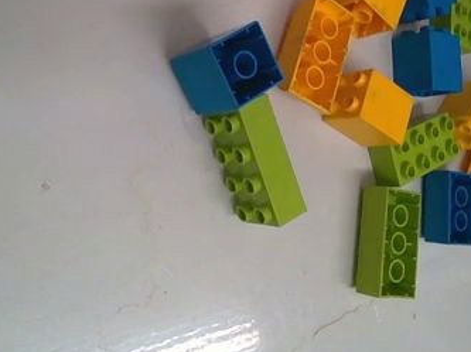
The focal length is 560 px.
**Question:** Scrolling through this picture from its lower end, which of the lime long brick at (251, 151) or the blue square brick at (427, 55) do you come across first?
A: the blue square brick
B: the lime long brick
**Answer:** B

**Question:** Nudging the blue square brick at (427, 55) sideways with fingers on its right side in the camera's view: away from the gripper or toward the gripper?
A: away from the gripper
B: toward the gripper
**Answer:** B

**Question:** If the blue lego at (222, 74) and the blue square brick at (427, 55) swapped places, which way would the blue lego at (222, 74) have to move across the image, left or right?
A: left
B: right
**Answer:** B

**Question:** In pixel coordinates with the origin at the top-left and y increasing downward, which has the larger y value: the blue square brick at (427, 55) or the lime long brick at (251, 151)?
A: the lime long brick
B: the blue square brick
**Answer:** A

